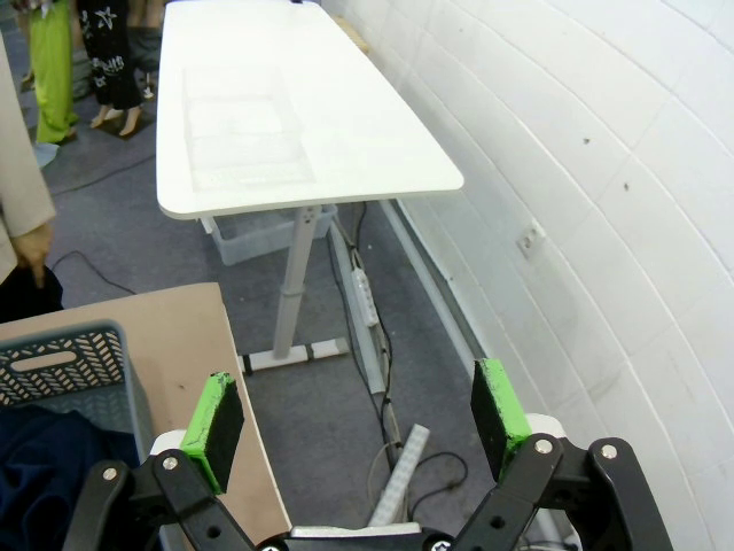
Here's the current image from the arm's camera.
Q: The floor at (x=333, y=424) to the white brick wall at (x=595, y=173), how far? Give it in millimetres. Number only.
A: 1135
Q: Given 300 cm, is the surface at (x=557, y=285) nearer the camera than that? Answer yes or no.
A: Yes.
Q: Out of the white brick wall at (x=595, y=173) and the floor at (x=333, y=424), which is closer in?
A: white brick wall
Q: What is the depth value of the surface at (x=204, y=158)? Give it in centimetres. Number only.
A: 69.8
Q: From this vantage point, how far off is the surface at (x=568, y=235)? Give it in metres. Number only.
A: 1.150
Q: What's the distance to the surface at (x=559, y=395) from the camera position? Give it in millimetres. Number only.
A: 1274
